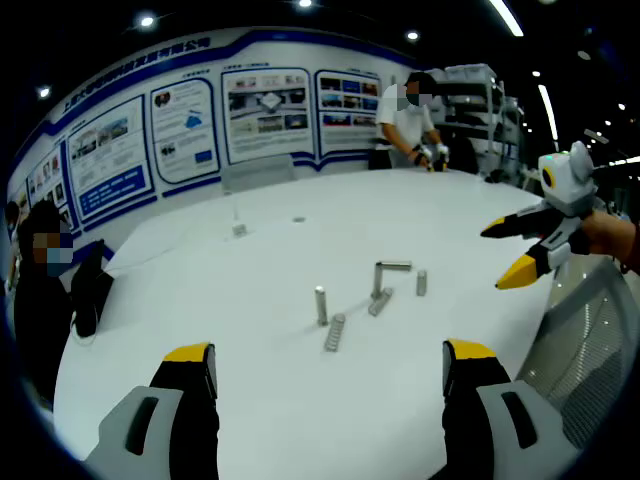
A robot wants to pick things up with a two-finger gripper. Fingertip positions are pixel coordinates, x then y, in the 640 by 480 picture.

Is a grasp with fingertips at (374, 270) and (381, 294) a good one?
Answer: Yes

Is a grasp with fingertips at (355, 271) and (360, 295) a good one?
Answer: No

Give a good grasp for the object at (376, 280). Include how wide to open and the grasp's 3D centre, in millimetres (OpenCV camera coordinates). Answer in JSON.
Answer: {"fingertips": [[360, 286], [392, 277]], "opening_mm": 52, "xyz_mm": [74, 53, 293]}

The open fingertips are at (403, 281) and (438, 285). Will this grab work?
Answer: Yes

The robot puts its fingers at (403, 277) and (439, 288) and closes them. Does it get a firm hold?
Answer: Yes

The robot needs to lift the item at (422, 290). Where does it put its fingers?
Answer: [[410, 282], [432, 285]]

